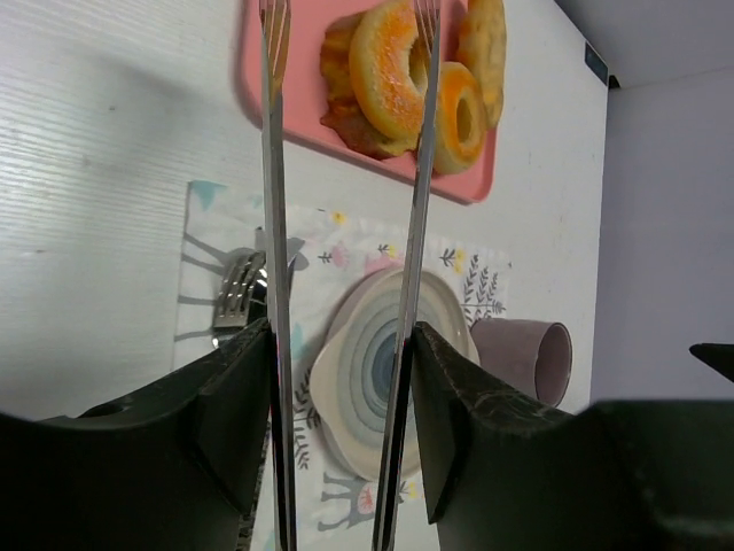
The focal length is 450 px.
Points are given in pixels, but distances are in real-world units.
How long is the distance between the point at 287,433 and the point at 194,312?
16.9 centimetres

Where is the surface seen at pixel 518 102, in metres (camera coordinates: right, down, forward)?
(0.198, -0.218, 0.552)

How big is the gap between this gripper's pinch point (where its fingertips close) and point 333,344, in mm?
186

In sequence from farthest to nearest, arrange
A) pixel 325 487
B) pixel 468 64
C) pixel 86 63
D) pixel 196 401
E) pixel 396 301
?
pixel 468 64, pixel 396 301, pixel 325 487, pixel 86 63, pixel 196 401

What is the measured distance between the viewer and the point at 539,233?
60.5cm

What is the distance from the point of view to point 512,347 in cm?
44.9

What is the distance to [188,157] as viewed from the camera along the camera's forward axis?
27.3 cm

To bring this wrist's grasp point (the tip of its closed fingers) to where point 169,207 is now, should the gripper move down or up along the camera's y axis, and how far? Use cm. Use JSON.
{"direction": "up", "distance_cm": 6.0}

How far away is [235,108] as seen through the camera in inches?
11.52

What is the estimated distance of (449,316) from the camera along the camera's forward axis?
17.56 inches

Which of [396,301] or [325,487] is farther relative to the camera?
[396,301]

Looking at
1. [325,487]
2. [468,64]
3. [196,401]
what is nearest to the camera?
[196,401]

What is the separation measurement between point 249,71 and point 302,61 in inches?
1.90

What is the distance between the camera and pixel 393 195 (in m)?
0.402

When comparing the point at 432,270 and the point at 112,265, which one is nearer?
the point at 112,265

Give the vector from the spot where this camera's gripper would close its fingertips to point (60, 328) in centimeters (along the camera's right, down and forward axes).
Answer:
(-14.9, 0.9, 8.1)

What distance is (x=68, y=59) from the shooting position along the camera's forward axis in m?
0.227

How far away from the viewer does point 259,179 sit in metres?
0.308

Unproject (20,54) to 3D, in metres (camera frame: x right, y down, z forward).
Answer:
(-0.162, -0.108, 0.214)

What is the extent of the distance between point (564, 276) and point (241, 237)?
1.755 feet

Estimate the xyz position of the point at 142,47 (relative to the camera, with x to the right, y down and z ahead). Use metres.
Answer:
(-0.122, -0.131, 0.251)

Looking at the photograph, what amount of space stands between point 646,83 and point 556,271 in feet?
1.407

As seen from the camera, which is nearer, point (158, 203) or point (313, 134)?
point (158, 203)

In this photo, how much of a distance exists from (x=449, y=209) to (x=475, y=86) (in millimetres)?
117

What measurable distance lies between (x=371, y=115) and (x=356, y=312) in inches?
5.85

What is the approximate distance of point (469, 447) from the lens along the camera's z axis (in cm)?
6.7

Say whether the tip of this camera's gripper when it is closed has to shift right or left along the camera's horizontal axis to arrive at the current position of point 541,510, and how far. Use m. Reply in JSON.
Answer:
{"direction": "right", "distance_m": 0.025}
